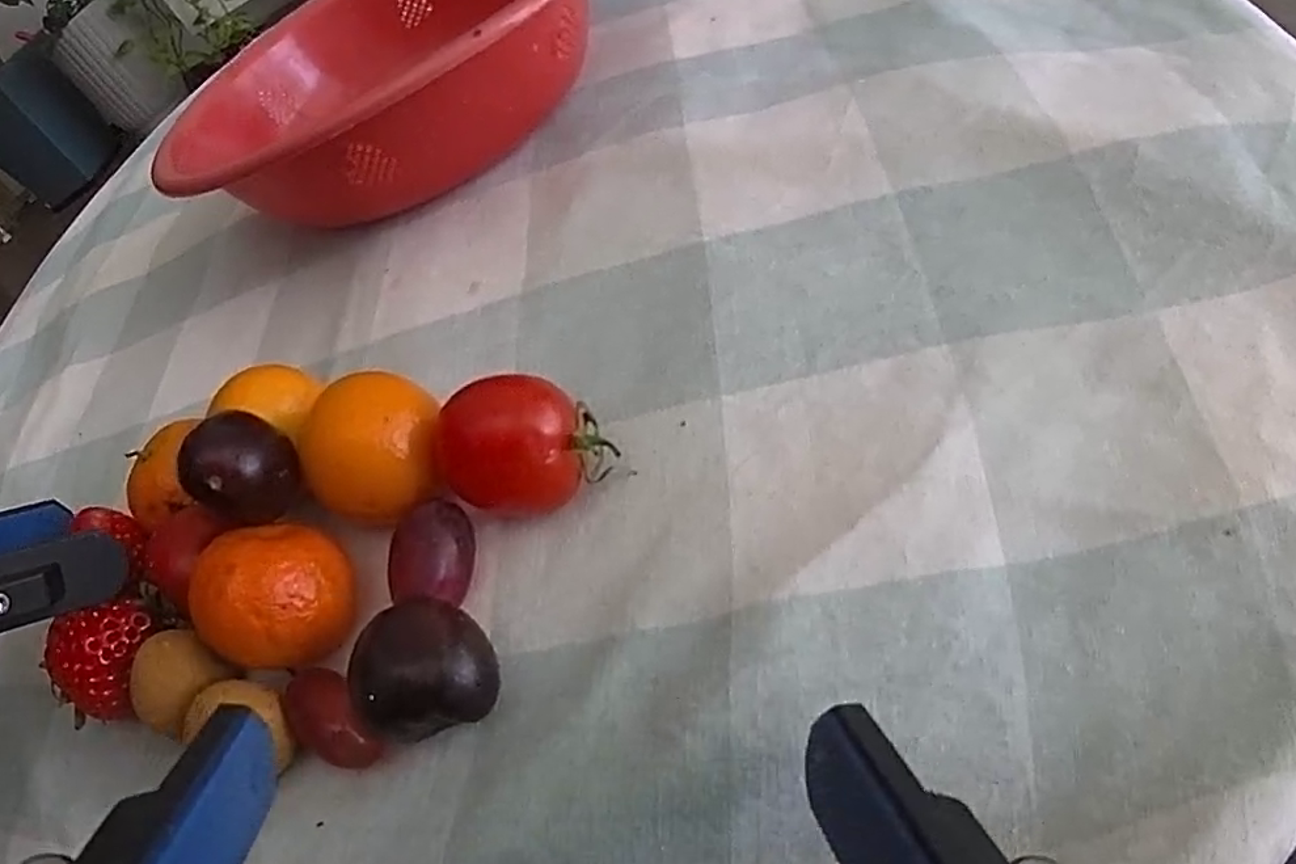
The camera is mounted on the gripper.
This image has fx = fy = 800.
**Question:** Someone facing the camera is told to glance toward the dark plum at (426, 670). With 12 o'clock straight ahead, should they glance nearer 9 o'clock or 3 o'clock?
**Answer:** 3 o'clock

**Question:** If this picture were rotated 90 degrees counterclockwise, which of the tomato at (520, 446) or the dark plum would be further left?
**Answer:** The tomato

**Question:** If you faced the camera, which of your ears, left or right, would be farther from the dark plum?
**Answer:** Left

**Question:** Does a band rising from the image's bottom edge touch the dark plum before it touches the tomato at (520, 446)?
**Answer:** Yes

